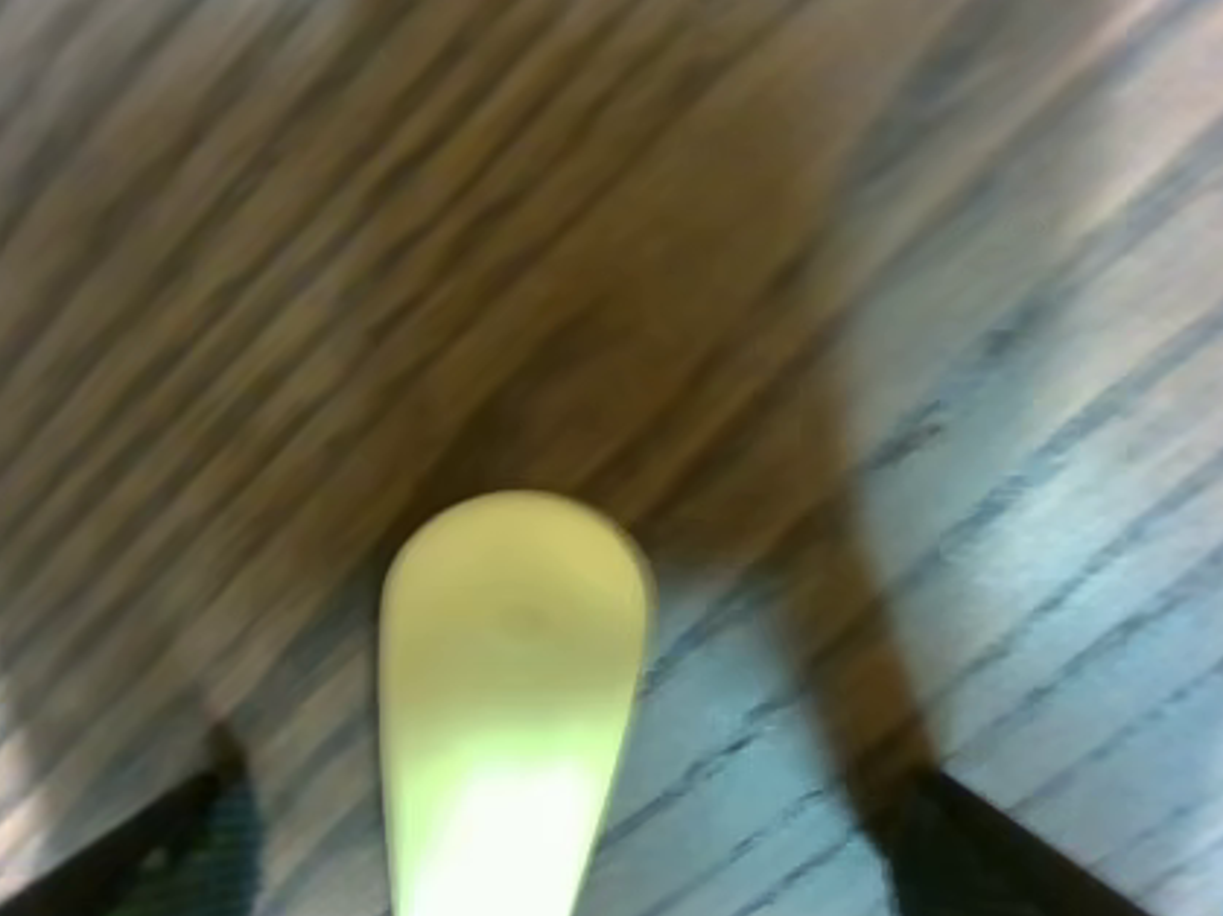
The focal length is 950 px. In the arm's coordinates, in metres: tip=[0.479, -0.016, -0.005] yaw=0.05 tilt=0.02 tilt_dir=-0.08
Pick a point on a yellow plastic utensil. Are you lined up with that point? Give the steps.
Yellow plastic utensil: pixel (512, 719)
Spot straight below the gripper: (555, 825)
Offset right in the picture ≈ -0.004 m
Offset up in the picture ≈ 0.017 m
Picture right, in the arm's axes = (cos(yaw), sin(yaw)) = (cos(0.05), sin(0.05)) = (0.999, 0.050)
Picture up, in the arm's axes = (-sin(yaw), cos(yaw)) = (-0.050, 0.999)
Move = offset right · picture right + offset up · picture up = -0.004 · (0.999, 0.050) + 0.017 · (-0.050, 0.999) = (-0.005, 0.017) m
Goal = tip + move = (0.479, -0.016) + (-0.005, 0.017) = (0.474, 0.001) m
Distance to move = √((-0.005)² + 0.017²) = 0.018 m
Lined up (within 0.02 m)? 0.018 < 0.02, so yes
